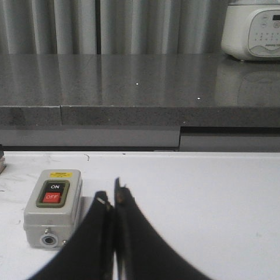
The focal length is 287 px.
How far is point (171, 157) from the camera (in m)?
0.537
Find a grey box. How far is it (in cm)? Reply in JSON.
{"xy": [52, 206], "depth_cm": 32.8}
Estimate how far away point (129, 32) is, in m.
1.076
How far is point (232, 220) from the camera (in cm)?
38.0
